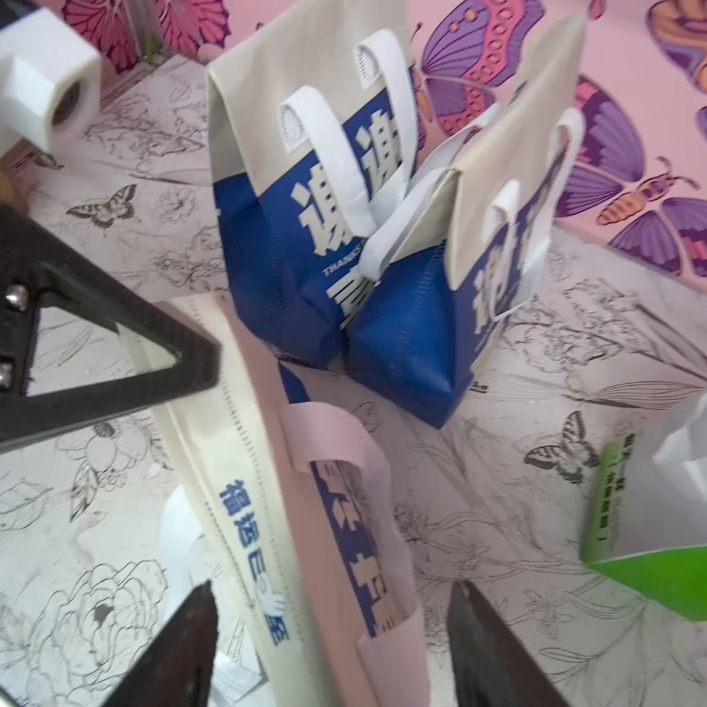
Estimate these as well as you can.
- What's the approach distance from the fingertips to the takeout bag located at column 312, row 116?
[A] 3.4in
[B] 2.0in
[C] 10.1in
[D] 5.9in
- [C]
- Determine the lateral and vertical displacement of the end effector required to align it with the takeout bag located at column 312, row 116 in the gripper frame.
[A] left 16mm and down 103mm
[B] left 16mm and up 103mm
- [B]
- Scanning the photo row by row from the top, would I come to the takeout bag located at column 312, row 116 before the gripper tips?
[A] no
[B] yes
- [B]
